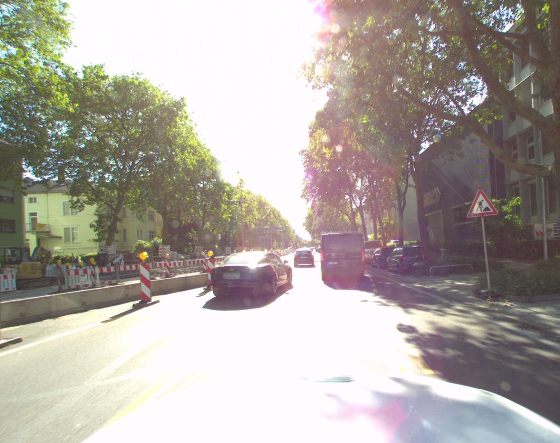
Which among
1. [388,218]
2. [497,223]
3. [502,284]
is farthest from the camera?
[388,218]

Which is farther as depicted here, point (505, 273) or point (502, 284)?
point (505, 273)

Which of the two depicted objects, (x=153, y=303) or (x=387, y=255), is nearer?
(x=153, y=303)

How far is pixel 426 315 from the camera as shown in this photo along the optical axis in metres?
6.77

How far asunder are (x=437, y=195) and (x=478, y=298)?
3005cm

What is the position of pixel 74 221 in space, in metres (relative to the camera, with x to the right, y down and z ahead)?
(-26.69, 0.17, 48.49)

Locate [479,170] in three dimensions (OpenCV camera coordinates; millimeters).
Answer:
(16973, -4259, 26756)

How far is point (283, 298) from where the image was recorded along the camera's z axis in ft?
32.9

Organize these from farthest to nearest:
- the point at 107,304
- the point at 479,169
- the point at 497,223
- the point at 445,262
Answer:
1. the point at 479,169
2. the point at 497,223
3. the point at 445,262
4. the point at 107,304

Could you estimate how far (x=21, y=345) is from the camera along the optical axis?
617 centimetres

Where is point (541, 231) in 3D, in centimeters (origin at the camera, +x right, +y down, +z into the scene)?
(1492, 53, 1728)

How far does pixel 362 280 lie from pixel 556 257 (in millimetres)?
7345

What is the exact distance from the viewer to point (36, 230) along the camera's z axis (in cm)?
4664

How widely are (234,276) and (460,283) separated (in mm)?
7982

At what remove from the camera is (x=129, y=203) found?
44.7 metres

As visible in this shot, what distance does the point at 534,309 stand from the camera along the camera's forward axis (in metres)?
6.62

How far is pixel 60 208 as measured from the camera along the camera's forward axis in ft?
160

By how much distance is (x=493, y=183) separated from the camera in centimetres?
2484

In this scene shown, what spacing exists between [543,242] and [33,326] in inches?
802

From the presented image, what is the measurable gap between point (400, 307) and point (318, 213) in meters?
44.0

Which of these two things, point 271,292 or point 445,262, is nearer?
point 271,292

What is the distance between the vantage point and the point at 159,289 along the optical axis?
1204 cm

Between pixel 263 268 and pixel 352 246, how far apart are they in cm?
579
